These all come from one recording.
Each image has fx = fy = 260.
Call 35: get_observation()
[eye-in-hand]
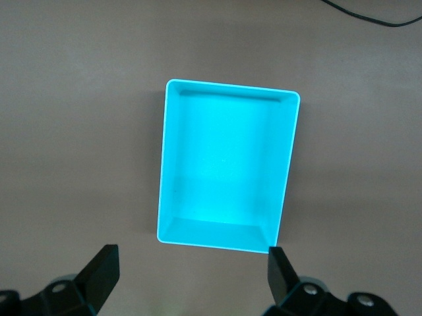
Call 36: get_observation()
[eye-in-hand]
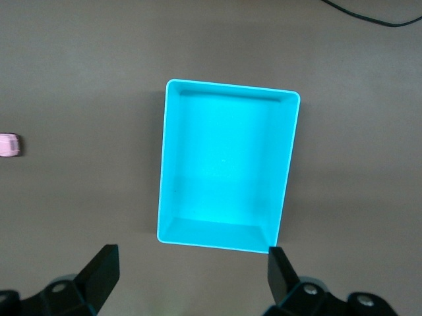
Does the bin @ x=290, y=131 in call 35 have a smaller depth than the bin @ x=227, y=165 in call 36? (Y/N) Y.
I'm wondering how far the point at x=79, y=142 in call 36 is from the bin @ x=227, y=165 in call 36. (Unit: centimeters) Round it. Approx. 34 centimetres.
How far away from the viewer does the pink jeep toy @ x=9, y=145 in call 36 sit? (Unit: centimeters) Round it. Approx. 57 centimetres.
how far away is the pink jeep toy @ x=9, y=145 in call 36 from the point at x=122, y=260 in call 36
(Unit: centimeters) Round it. Approx. 37 centimetres.
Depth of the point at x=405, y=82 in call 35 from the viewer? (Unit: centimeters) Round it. Approx. 53 centimetres.
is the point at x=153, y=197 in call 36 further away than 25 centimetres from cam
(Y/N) Y.
